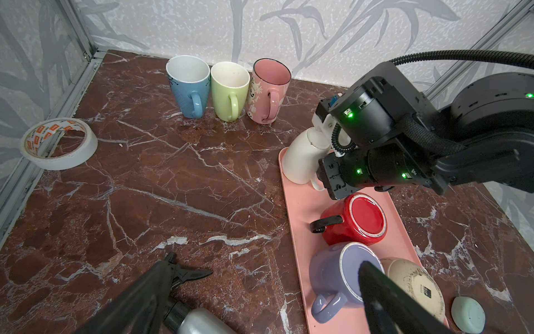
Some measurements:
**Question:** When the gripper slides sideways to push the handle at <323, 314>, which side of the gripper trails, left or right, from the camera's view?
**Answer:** left

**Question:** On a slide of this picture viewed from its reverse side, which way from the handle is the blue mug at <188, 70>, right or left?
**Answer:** right

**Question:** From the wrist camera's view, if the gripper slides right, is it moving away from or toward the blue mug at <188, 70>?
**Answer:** away from

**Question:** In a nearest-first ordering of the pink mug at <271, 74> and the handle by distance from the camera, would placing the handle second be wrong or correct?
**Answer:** wrong

